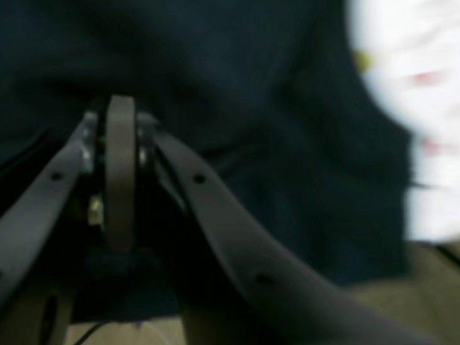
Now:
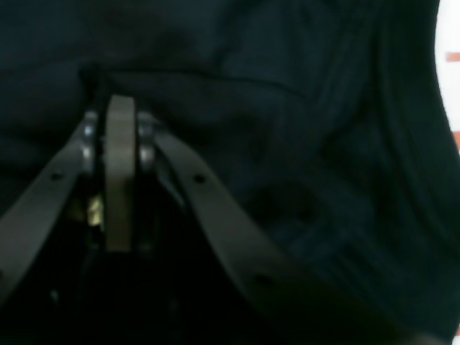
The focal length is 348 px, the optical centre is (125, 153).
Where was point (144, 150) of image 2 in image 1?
on the gripper
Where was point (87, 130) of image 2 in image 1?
on the gripper
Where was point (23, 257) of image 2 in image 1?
on the gripper
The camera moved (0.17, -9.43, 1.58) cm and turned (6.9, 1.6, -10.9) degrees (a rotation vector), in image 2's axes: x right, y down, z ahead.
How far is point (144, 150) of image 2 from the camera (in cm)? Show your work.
Match in image 1: it moves with the camera, so can't triangulate
Depth by eye ~ 9.9 cm
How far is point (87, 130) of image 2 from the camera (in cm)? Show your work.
Match in image 1: it moves with the camera, so can't triangulate
Depth by eye ~ 10.4 cm
